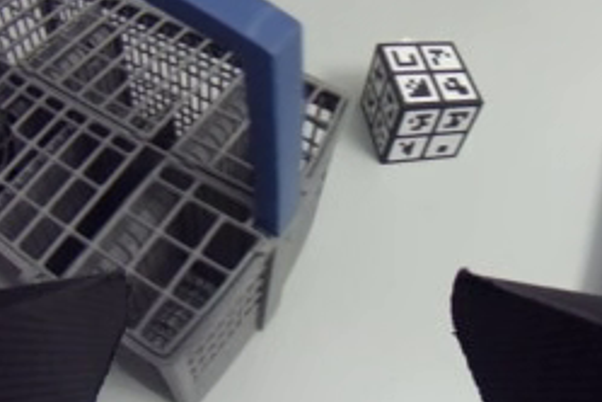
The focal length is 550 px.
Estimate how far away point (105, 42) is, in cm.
26.9
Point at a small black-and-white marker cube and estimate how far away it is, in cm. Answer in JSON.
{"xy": [424, 100], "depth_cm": 34.3}
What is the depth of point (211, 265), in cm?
19.6
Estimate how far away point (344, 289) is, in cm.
32.3
